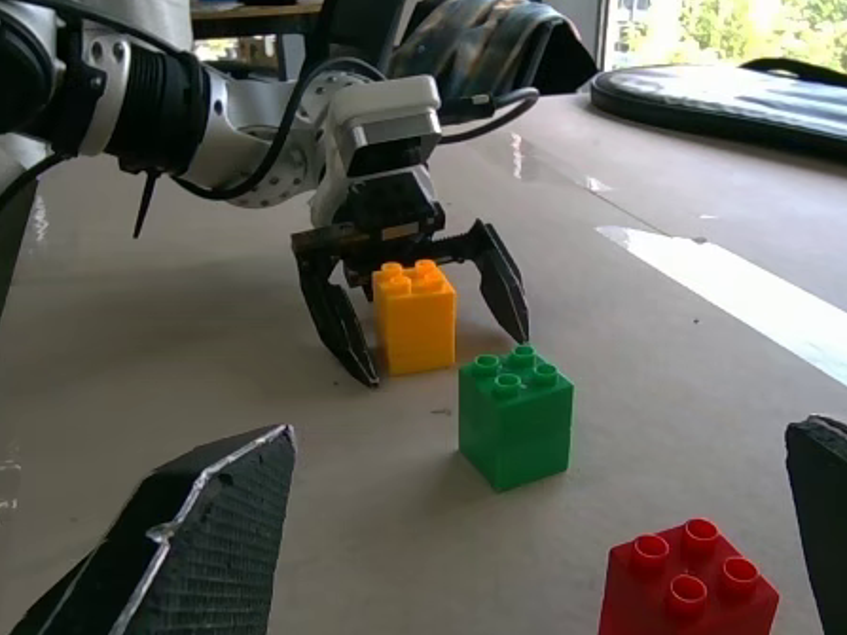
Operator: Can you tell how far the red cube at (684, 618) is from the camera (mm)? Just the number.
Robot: 178
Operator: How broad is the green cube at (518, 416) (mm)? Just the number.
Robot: 43
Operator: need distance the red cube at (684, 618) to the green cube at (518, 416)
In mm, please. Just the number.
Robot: 102
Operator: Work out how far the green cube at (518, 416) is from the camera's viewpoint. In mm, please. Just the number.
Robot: 264
